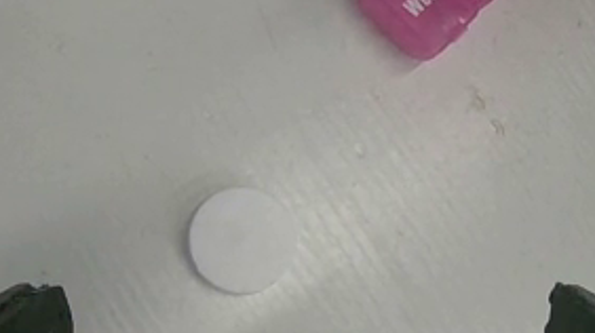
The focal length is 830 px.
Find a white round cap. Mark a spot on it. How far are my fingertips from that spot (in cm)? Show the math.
Where the fingertips would meet: pixel (300, 302), depth ≈ 14.9 cm
White round cap: pixel (241, 237), depth ≈ 30.6 cm
Ahead = object depth - fingertip depth = 30.6 - 14.9 = 15.7 cm
Right of the fingertips ≈ -2.2 cm
Down from the fingertips ≈ -0.5 cm
Straight-line distance = √(ahead² + right² + down²) = √(15.7² + (-2.2)² + (-0.5)²) = 15.9 cm
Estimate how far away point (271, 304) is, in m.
0.307
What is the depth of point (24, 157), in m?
0.297
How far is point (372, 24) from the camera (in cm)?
32.6
